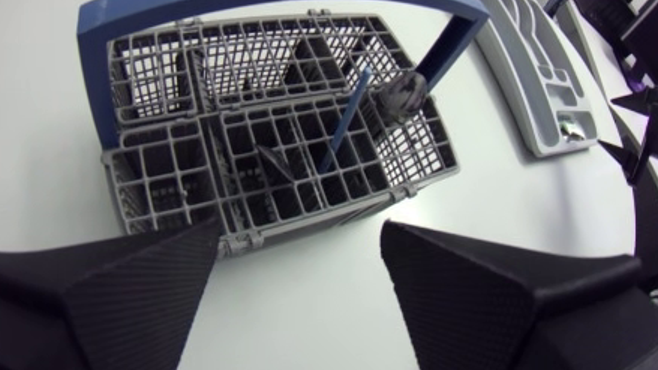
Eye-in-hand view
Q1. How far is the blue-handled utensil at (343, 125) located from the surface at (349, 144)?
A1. 0.030 meters.

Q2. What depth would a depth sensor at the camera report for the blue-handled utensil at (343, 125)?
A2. 0.177 meters.

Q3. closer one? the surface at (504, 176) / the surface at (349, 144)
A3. The surface at (349, 144).

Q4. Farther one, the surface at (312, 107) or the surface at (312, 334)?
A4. The surface at (312, 334).

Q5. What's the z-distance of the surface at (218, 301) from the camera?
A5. 0.258 meters.

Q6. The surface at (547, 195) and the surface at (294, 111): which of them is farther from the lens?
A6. The surface at (547, 195).

